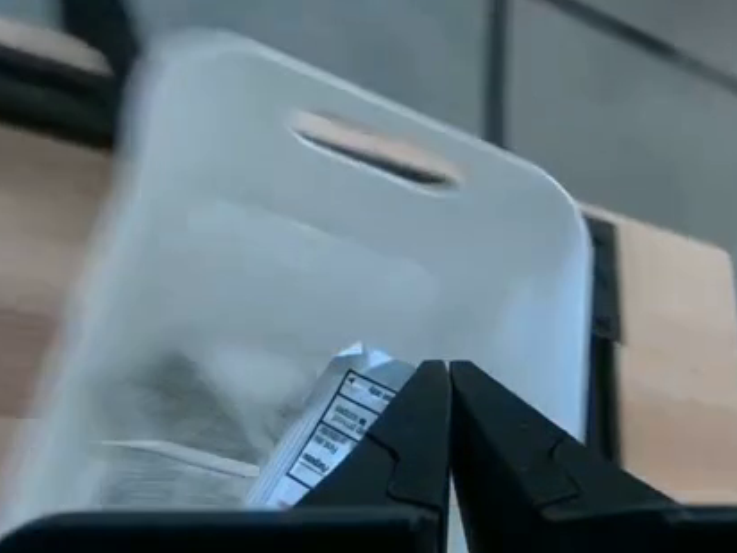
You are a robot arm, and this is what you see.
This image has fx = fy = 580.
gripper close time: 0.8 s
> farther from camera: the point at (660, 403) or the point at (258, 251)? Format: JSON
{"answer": "point at (660, 403)"}
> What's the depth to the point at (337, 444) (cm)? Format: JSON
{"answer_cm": 11.4}
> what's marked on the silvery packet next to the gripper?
Black-outlined boxes with printed text
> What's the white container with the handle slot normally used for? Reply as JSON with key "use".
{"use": "storing and carrying small items"}
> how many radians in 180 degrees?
Pi, about 3.14
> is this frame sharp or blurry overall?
Mostly blurry
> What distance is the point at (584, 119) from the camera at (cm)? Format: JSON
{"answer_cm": 149.5}
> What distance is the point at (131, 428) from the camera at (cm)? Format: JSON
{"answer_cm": 19.1}
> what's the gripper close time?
The gripper close time is 0.8 s.
